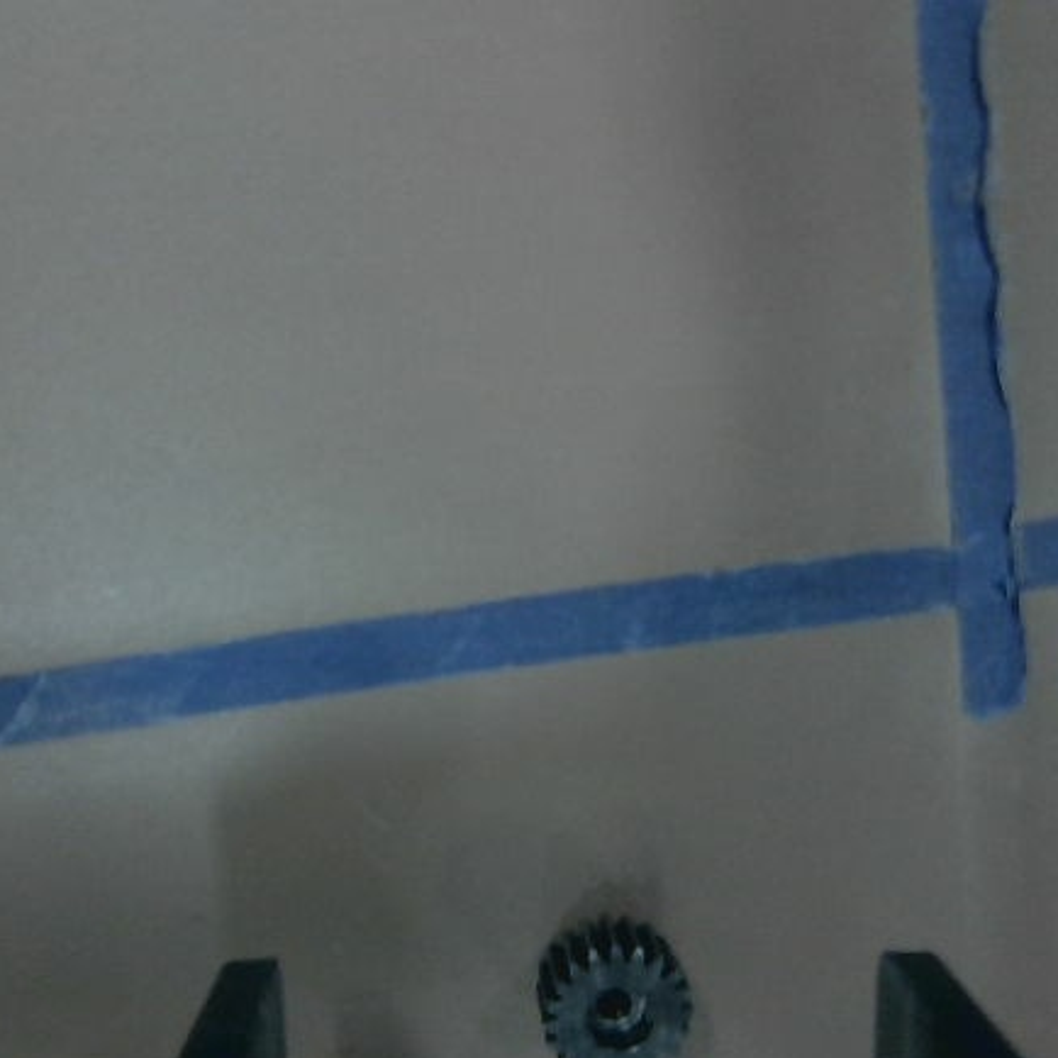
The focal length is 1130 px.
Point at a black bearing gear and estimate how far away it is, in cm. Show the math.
Position in the image: (613, 988)
Edge pixels: (542, 1012), (689, 988)
Apparent size = √((689 - 542)² + (1012 - 988)²) = 149 px
True size ≈ 2.2 cm
Distance = focal length · true size / apparent size = 1130 · 2.2 / 149 = 16.7 cm
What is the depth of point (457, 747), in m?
0.162
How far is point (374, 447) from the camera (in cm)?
15.6
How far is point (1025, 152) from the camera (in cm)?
15.6
